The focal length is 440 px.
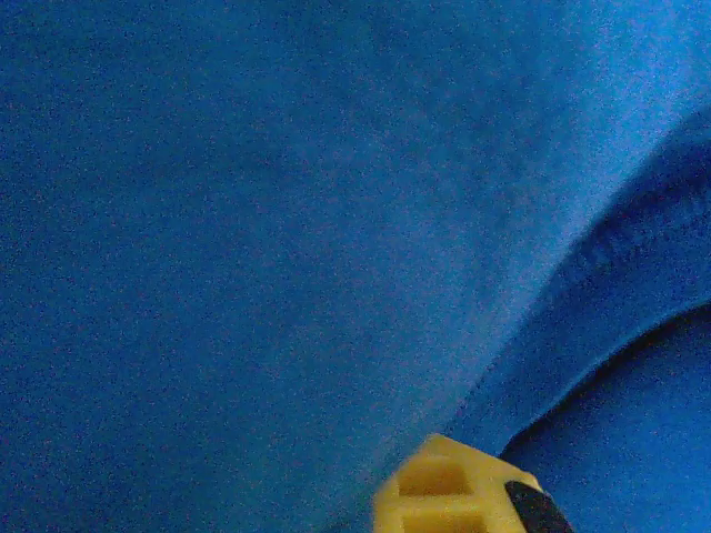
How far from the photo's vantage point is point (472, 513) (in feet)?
0.189

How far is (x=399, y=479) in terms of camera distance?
6.8 cm

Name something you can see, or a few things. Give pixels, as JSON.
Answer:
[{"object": "t-shirt", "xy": [279, 222]}]
